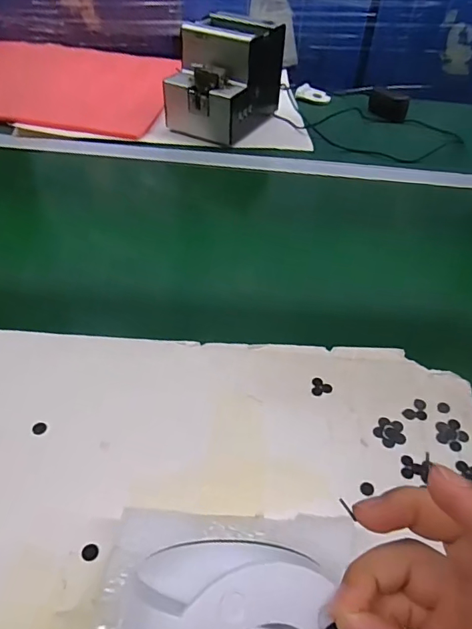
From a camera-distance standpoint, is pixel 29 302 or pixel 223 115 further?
pixel 29 302

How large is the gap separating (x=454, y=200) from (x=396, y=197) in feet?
0.491

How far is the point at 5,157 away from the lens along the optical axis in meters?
1.223

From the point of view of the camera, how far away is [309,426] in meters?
0.376

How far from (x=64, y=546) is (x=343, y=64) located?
1.083m

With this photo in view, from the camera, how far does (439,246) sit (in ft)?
4.115

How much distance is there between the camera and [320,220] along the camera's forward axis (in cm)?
126.3

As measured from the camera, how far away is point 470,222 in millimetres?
1200

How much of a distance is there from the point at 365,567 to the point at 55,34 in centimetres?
120.1

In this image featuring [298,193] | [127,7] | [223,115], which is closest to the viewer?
[223,115]

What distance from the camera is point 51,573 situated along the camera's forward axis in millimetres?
288

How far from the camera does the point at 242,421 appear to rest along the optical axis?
37.9cm

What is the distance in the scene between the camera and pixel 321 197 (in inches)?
48.47

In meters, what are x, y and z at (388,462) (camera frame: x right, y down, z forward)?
(0.121, 0.117, 0.356)

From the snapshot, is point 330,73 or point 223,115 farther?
point 330,73

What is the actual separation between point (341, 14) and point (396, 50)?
0.491ft

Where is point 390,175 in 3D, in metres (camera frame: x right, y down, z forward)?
(0.255, -0.229, 0.750)

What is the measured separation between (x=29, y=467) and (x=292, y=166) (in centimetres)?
61.0

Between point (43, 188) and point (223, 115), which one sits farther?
point (43, 188)

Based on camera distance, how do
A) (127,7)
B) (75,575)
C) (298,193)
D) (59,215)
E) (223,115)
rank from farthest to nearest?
(59,215), (298,193), (127,7), (223,115), (75,575)

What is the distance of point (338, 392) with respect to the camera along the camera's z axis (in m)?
0.400

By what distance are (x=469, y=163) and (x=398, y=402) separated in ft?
2.948

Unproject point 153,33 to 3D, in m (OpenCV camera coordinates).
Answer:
(-0.180, -0.620, 1.022)
